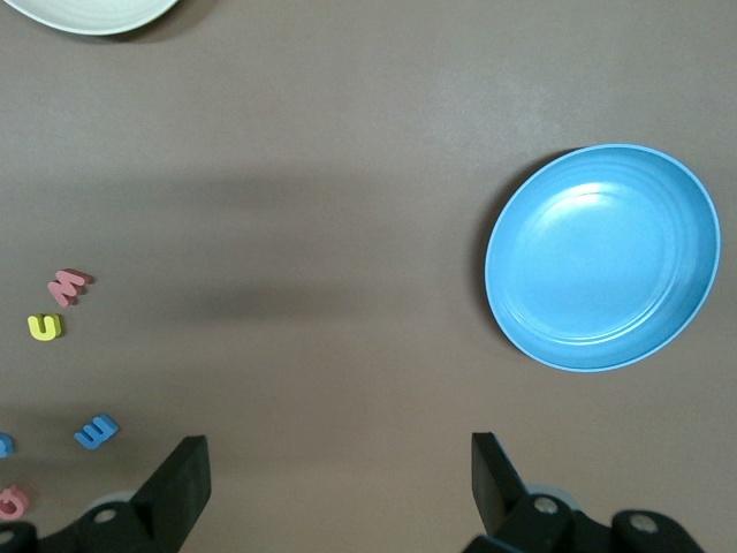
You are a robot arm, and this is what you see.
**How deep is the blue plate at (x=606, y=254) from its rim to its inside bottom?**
Approximately 2 centimetres.

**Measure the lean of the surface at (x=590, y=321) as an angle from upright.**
Approximately 84°.

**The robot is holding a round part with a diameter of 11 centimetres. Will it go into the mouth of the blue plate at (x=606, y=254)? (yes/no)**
Yes.

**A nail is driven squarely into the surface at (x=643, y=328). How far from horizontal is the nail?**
Approximately 58°.

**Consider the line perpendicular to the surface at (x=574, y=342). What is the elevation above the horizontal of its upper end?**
Approximately 64°.

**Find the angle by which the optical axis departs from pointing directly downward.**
Approximately 15°.

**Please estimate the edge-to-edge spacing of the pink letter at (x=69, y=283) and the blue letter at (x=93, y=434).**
Approximately 11 centimetres.

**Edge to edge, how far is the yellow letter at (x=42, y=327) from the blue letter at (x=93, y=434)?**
Approximately 9 centimetres.

